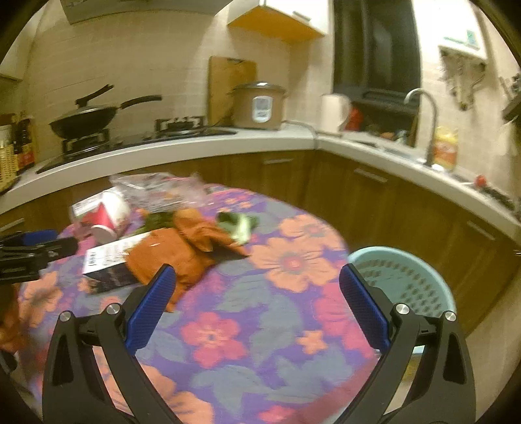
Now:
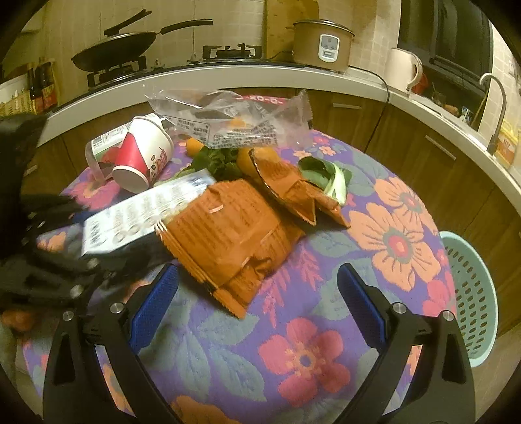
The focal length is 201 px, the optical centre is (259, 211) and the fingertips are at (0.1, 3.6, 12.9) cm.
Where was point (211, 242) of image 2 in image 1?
[150, 264]
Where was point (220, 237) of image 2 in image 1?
[155, 261]
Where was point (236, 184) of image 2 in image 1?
[166, 231]
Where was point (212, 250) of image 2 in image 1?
[151, 269]
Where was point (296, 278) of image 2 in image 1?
[207, 289]
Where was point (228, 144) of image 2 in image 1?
[161, 209]
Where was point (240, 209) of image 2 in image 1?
[169, 245]
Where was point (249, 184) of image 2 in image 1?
[173, 232]
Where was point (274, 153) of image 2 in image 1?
[195, 212]
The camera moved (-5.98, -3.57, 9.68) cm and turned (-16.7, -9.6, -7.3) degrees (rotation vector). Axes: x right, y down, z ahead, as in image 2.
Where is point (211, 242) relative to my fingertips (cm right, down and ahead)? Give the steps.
In image 1: (150, 264)
Lens distortion: too large to triangulate
Depth ≈ 12.0 cm
Right of the camera = (x - centre x) × depth / focal length = (211 - 259) × 12.0 / 201 = -2.9 cm
Down from the camera = (y - centre y) × depth / focal length = (242 - 211) × 12.0 / 201 = 1.9 cm
Offset = (right, down, depth) - fingertips = (-2.9, 1.9, 12.0) - (0.1, 3.6, 12.9) = (-3.0, -1.7, -0.9) cm
Between the fingers? no
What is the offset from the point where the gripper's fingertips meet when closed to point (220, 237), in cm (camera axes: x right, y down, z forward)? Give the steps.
In image 1: (155, 261)
Lens distortion: too large to triangulate
Depth ≈ 12.2 cm
Right of the camera = (x - centre x) × depth / focal length = (220 - 259) × 12.2 / 201 = -2.4 cm
Down from the camera = (y - centre y) × depth / focal length = (237 - 211) × 12.2 / 201 = 1.6 cm
Offset = (right, down, depth) - fingertips = (-2.4, 1.6, 12.2) - (0.1, 3.6, 12.9) = (-2.5, -2.0, -0.7) cm
Between the fingers? no
